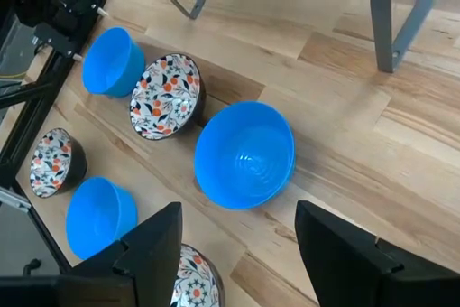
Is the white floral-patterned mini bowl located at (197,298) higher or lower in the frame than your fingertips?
The white floral-patterned mini bowl located at (197,298) is lower in the frame.
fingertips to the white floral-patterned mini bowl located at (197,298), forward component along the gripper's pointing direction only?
For the fingertips to be even with the white floral-patterned mini bowl located at (197,298), the arm must advance 170 mm.
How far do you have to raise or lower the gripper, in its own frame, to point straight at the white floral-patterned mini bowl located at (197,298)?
The up/down move of the end effector in its own frame that lines it up with the white floral-patterned mini bowl located at (197,298) is 212 mm down.
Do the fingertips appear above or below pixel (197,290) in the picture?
The fingertips appear above pixel (197,290) in the picture.
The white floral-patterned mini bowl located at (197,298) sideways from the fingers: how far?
In the left-right direction, the white floral-patterned mini bowl located at (197,298) is displaced from the claw by 31 mm left.
